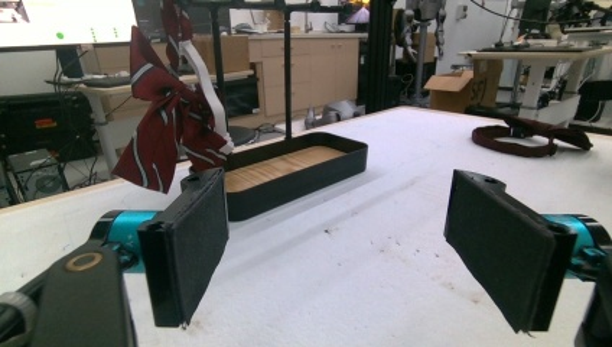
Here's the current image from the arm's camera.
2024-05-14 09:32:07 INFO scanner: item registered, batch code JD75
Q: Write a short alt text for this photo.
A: A robot gripper's two black jaws face a white table with a shallow tray and dark red striped neckwear in a lab.
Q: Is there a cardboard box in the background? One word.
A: Yes
Q: Estimate the distance between the camera and the point at (x=380, y=295).
A: About 20.1 centimeters.
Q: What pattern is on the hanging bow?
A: The hanging bow has light diagonal stripes on dark red.
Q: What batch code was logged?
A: The logged batch code was JD75.
Q: Seen from the camera, which is farther off, the looped strap seen at (x=530, y=133) or the point seen at (x=290, y=162)?
A: The looped strap.
Q: Can you tell how far the point at (x=231, y=177) is from the camera?
A: About 35.8 centimeters.
